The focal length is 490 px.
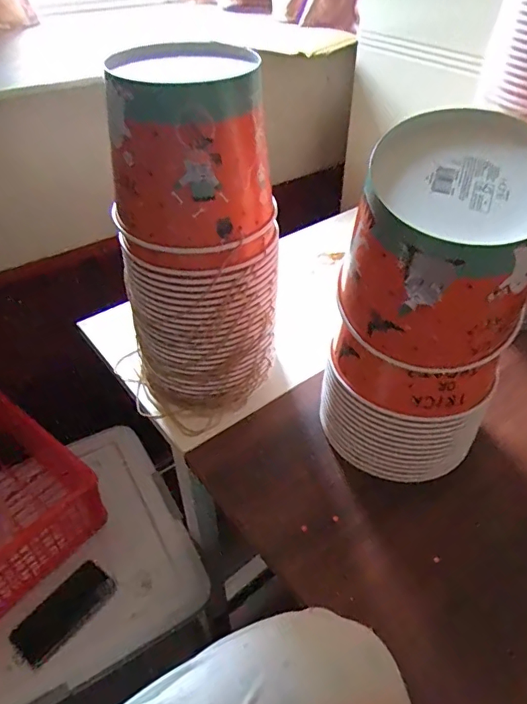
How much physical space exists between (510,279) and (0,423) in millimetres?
945

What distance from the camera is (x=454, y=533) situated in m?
0.455

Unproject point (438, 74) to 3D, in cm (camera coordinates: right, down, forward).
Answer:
(38.8, -61.5, 108.5)

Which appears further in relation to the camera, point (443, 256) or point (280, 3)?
point (280, 3)

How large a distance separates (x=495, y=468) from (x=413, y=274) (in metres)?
0.268

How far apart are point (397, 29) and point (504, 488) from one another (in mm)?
958

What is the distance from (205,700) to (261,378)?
13.18 inches

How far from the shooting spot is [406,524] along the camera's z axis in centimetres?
46.7

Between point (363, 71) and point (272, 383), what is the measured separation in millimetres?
772

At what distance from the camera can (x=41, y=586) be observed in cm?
84.0

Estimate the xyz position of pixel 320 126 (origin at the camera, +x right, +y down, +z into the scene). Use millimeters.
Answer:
(123, -485, 1055)

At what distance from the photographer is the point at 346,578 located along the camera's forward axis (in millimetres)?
433

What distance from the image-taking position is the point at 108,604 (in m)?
0.815

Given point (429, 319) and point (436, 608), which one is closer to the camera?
point (429, 319)

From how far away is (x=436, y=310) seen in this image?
13.94 inches

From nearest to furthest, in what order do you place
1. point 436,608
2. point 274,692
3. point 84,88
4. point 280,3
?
point 274,692 < point 436,608 < point 84,88 < point 280,3

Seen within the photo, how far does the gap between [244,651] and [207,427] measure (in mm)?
261

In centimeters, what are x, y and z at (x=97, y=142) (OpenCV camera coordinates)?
(-31.1, -39.0, 91.3)

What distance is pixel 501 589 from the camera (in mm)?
419

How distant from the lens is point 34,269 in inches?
33.66

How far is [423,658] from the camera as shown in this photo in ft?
1.275

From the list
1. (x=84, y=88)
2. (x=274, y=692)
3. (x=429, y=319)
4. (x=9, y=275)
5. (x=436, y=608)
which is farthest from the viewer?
(x=9, y=275)
